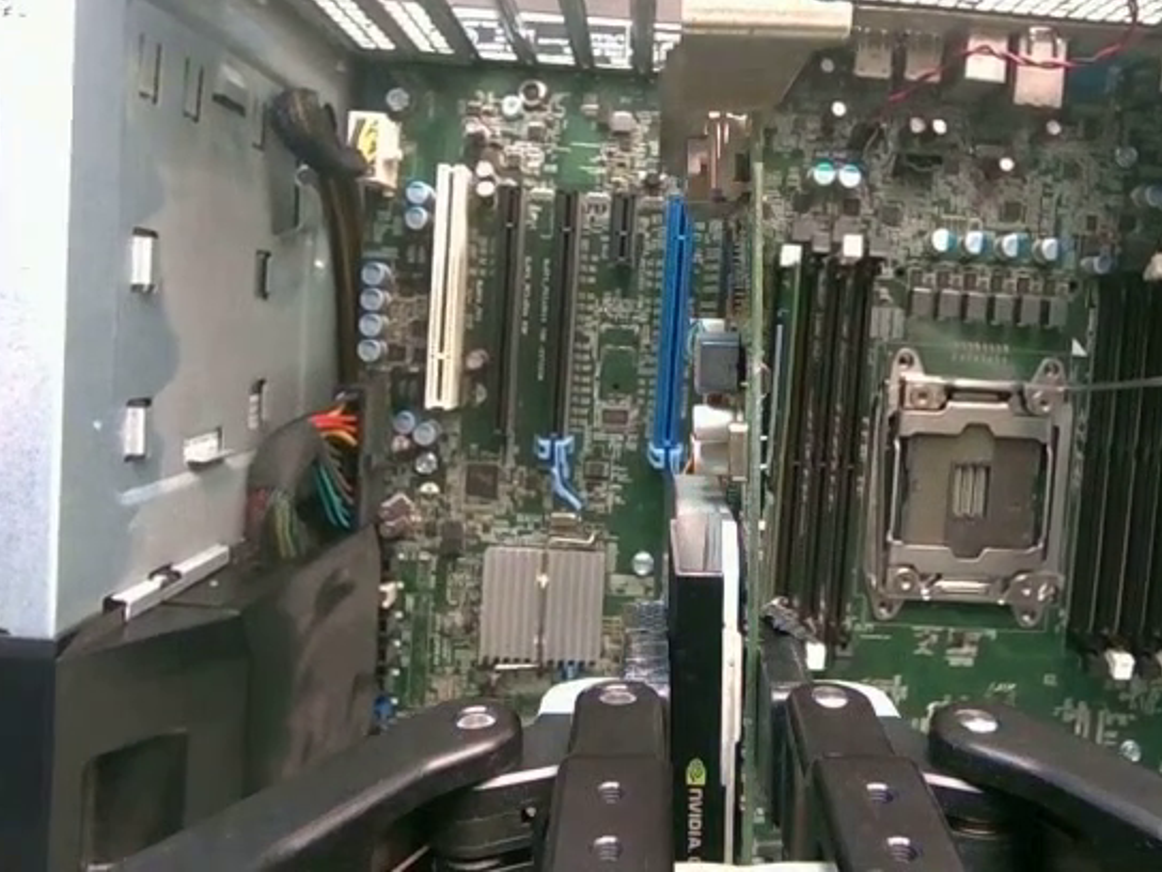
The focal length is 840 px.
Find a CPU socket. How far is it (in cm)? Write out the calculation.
Position in the image: (966, 454)
Edge pixels: (963, 601), (974, 381)
Size in pixels = √((974 − 963)² + (601 − 381)²) = 220 px
Real size ≈ 8.3 cm
Depth = focal length × real size ÷ size in pixels = 840 × 8.3 ÷ 220 = 31.7 cm
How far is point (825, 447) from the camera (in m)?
0.312
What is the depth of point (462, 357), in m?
0.308
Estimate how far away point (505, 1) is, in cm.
24.2
